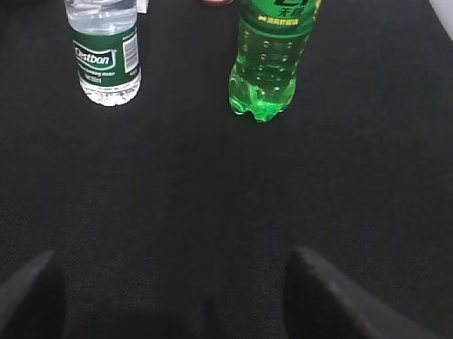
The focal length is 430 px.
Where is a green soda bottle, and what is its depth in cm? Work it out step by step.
Pixel: (272, 57)
Opposite edges: (237, 46), (298, 63)
Apparent size = √((298 - 237)² + (63 - 46)²) = 63 px
Physical size ≈ 4.2 cm
Distance from the camera = focal length × physical size / apparent size = 430 × 4.2 / 63 = 28.7 cm
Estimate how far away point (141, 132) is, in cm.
32.6
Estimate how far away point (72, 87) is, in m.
0.358
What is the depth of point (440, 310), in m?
0.243
